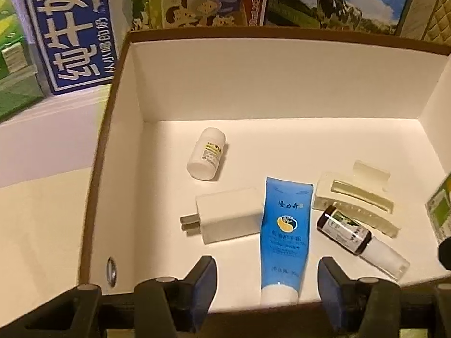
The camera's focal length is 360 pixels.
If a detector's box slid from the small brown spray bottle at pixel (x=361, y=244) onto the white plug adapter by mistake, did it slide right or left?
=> left
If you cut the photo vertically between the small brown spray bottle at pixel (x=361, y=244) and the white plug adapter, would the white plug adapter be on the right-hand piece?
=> no
